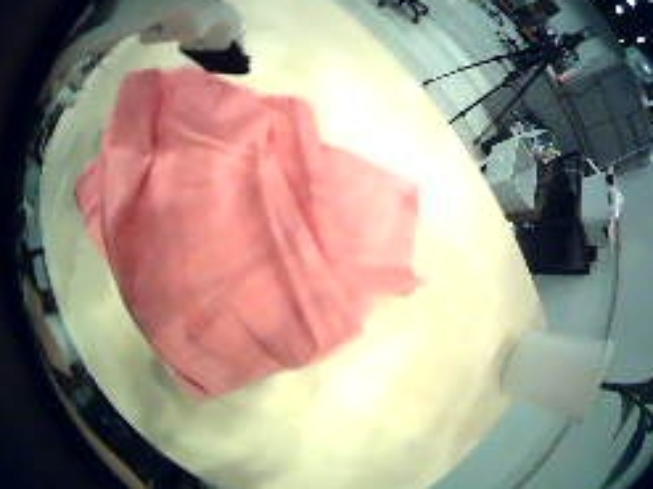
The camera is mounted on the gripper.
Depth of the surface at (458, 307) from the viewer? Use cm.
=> 24.6 centimeters
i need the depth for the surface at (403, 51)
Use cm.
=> 107.2 centimeters
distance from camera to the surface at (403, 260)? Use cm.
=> 22.0 centimeters
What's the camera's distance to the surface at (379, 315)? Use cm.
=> 22.5 centimeters
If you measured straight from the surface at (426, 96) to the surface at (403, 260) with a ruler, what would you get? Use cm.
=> 27.5 centimeters
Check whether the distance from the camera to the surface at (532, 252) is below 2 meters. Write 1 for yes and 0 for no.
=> 1
